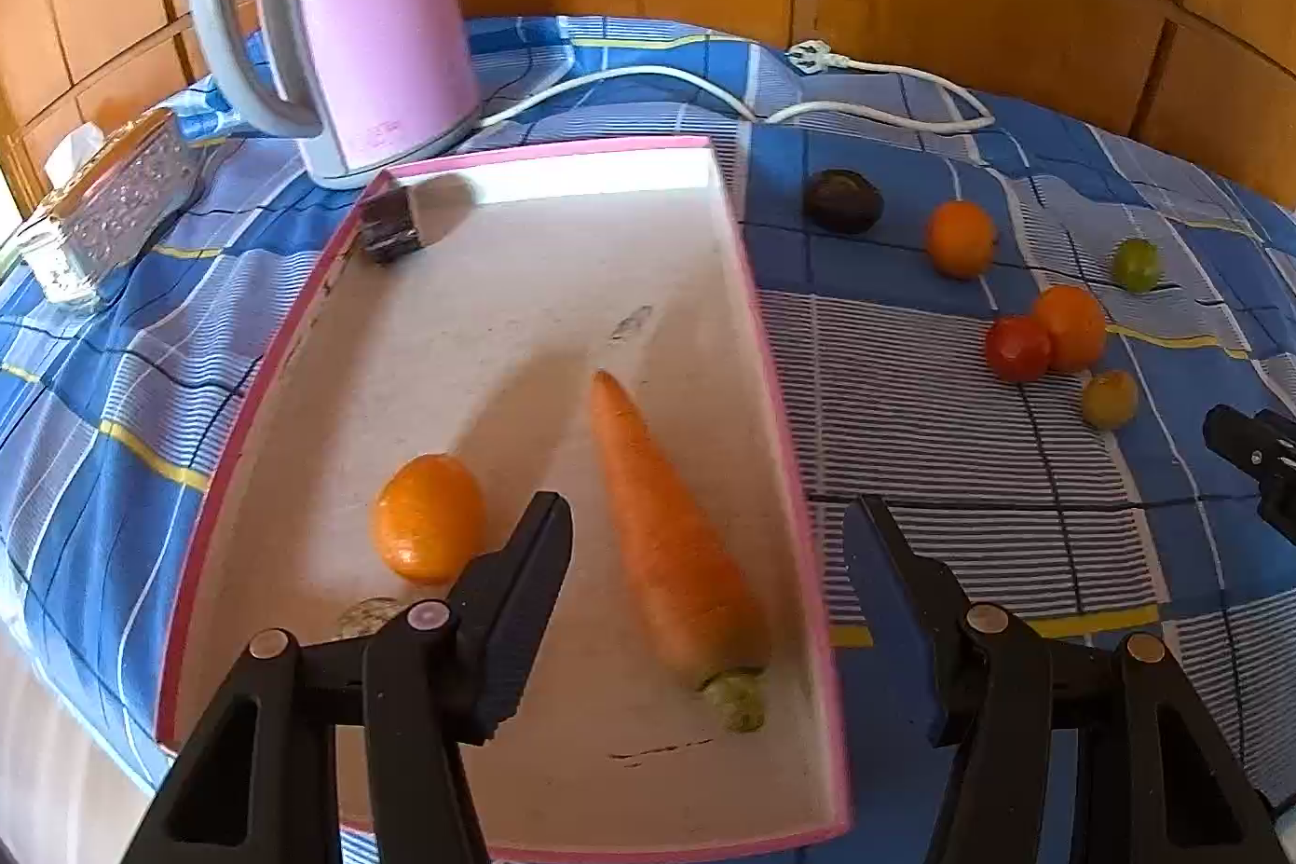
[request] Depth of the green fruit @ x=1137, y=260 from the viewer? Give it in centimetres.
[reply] 26.4 cm
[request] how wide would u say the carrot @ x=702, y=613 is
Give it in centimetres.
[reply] 2.6 cm
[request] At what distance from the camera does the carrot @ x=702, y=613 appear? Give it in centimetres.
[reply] 12.3 cm
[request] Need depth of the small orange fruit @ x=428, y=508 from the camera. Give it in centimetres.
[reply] 14.0 cm
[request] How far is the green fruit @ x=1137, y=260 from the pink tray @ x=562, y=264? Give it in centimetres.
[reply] 32.2 cm
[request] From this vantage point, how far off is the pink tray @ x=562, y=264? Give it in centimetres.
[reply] 25.6 cm
